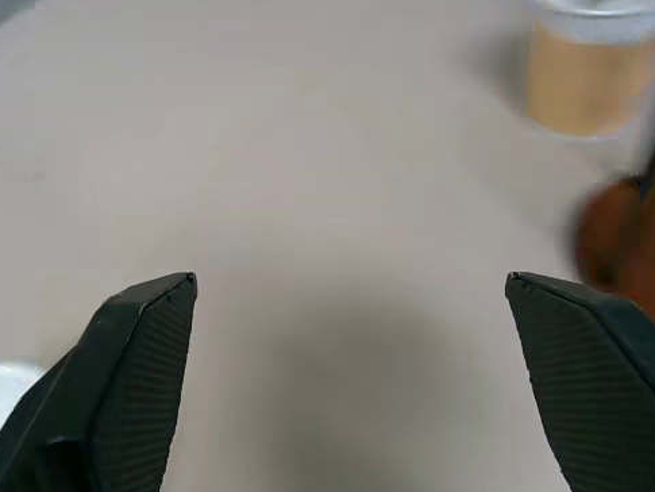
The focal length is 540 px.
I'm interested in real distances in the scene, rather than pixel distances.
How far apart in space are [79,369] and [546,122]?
318 mm

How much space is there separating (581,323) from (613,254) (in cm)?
20.5

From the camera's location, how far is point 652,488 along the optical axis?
0.064 metres

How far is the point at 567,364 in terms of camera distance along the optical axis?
0.270 ft

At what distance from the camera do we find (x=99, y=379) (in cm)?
6.3

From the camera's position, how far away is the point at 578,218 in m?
0.286

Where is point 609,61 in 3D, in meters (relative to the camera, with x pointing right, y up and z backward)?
(0.142, 0.093, -0.275)

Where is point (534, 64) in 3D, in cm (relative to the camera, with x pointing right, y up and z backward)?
(11.7, 10.4, -31.0)

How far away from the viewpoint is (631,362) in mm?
68

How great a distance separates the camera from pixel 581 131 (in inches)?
12.43

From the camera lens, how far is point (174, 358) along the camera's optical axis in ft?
0.288

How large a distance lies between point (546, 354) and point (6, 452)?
80 mm

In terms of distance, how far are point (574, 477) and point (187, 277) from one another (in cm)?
7.2

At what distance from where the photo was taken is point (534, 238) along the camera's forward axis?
28.1 cm

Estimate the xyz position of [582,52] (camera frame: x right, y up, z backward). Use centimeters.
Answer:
(12.9, 9.8, -27.6)

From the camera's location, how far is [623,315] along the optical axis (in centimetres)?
7.5
